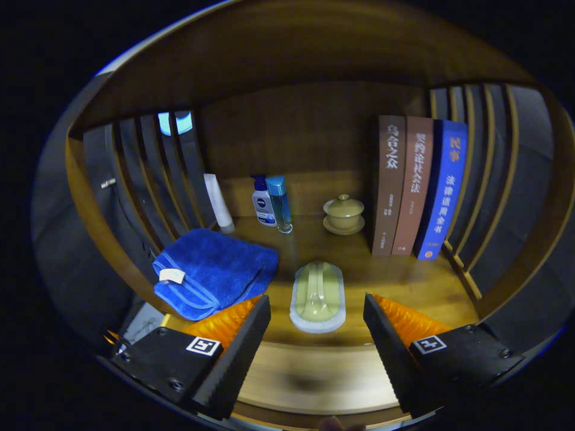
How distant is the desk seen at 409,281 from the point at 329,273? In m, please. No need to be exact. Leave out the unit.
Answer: 0.13
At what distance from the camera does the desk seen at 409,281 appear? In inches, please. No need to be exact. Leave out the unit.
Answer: 10
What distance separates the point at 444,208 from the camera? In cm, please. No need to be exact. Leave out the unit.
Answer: 22
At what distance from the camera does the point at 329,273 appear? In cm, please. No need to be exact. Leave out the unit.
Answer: 25
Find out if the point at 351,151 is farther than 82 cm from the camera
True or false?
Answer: false
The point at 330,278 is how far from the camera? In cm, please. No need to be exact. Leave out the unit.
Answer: 24
